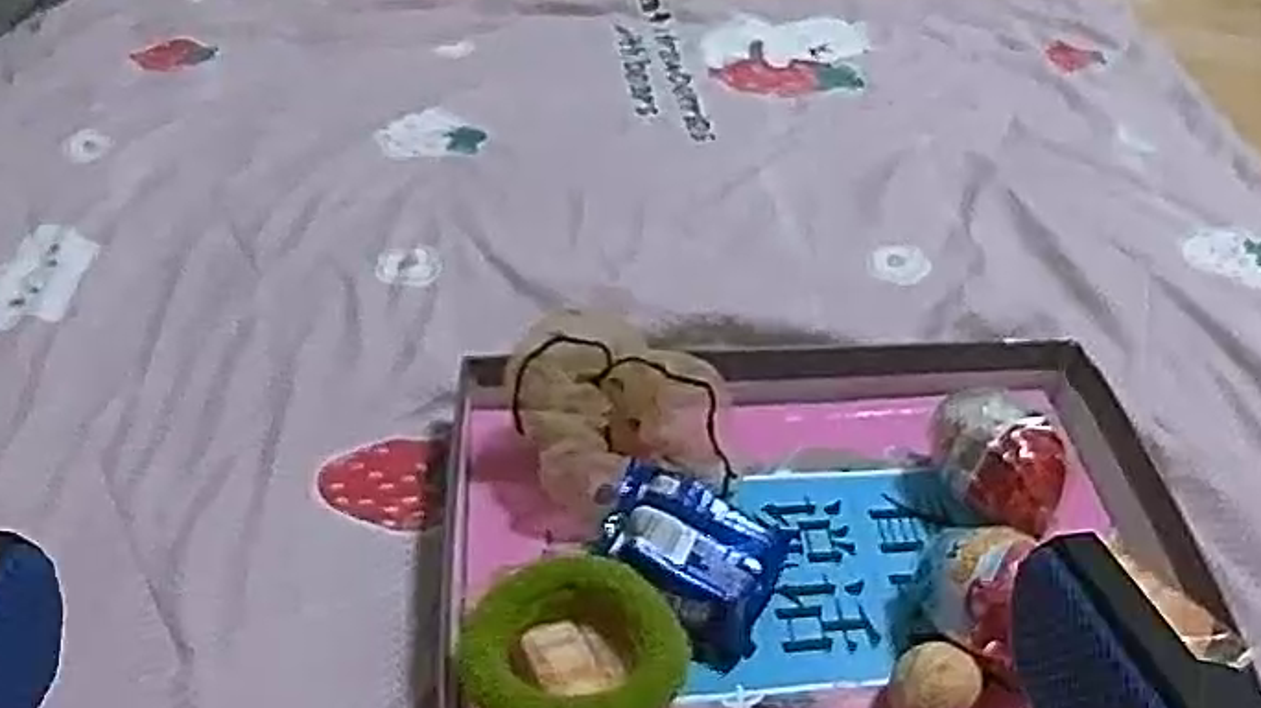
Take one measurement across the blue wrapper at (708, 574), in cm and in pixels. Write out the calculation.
Real span ~ 7.0 cm
Opposite edges: (605, 518), (765, 605)
Span in pixels = sqrt((765 - 605)**2 + (605 - 518)**2) = 182 px
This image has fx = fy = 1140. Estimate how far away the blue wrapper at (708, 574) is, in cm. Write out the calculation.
Distance = focal length * real span / span in pixels = 1140 * 7.0 / 182 = 43.8 cm
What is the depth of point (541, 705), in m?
0.337
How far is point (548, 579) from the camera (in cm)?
38.4
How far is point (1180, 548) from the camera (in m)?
0.409
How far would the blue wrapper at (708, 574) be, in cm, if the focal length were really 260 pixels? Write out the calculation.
Distance = focal length * real span / span in pixels = 260 * 7.0 / 182 = 10.0 cm
